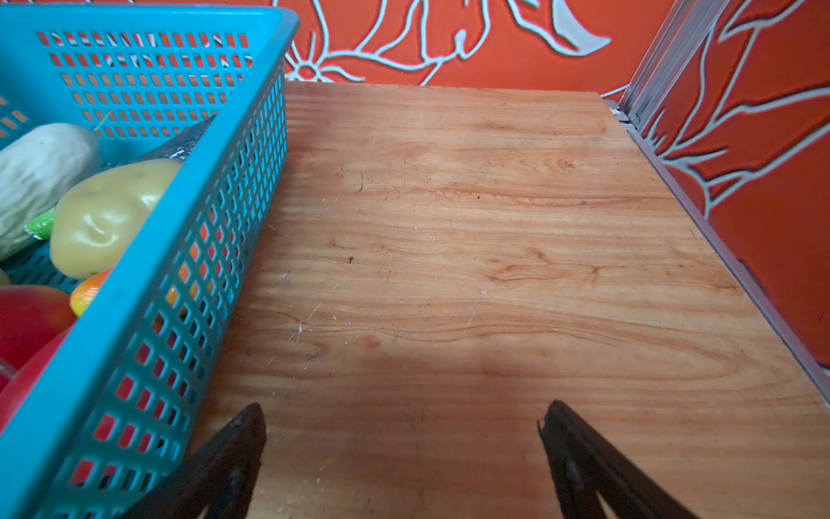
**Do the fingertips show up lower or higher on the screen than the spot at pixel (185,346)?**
Lower.

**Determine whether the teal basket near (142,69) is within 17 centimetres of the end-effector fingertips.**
No.

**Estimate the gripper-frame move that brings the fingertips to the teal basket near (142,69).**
Left 21.9 centimetres, up 10.5 centimetres and forward 22.5 centimetres.

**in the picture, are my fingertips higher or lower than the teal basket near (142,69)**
Lower.

